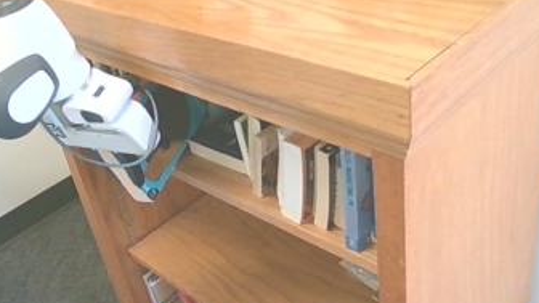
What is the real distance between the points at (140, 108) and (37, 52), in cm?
15.3
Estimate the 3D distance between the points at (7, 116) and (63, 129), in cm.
19.4
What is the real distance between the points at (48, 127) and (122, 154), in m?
0.119
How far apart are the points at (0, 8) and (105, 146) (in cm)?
24.3
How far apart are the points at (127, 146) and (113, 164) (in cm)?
9.7
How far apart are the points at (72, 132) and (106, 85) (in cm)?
11.5
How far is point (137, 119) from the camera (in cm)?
83.8
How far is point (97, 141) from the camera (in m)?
0.899
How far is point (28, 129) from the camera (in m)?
0.747
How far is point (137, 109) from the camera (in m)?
0.841
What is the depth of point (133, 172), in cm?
95.4
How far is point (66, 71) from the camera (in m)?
0.795
